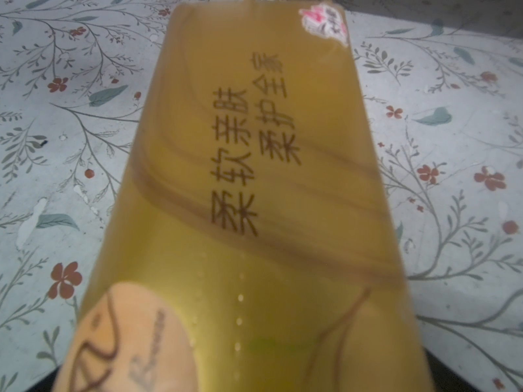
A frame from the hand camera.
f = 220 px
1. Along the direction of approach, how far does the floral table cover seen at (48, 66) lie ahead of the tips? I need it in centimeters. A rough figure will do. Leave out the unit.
17
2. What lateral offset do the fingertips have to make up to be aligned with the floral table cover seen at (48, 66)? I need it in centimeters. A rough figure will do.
19 left
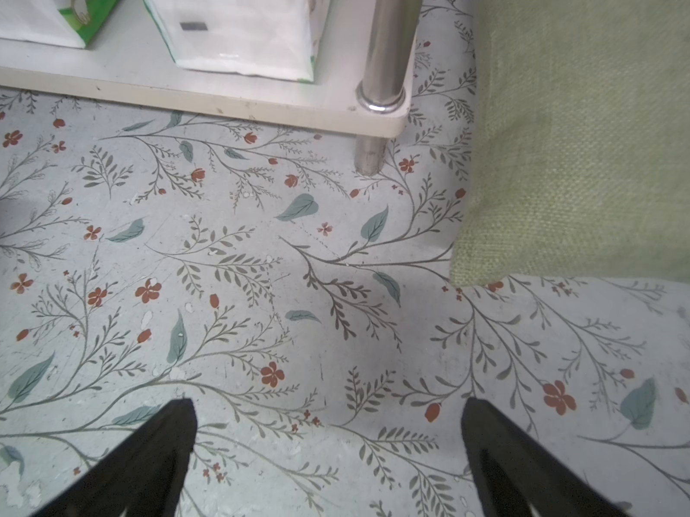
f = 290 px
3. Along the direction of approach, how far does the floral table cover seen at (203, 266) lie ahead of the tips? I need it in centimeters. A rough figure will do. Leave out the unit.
13
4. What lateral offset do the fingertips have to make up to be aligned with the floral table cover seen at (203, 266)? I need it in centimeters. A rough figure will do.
9 left
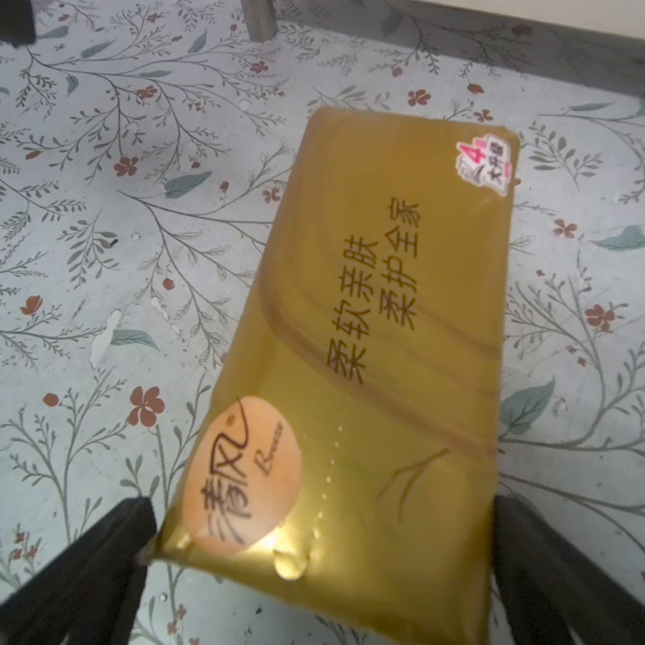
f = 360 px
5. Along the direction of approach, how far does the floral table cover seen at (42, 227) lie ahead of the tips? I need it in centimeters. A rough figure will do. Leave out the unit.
17
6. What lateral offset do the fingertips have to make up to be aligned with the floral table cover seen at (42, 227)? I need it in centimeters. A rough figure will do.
18 left
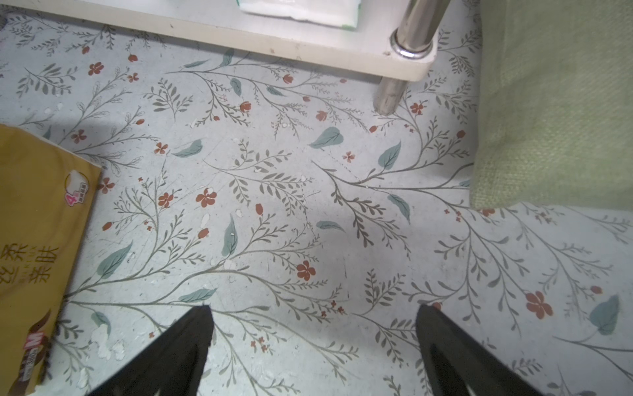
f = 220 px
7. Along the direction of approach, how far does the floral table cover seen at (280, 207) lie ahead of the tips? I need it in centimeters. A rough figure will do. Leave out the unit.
11
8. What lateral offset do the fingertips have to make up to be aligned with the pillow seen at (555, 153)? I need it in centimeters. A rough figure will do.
12 right
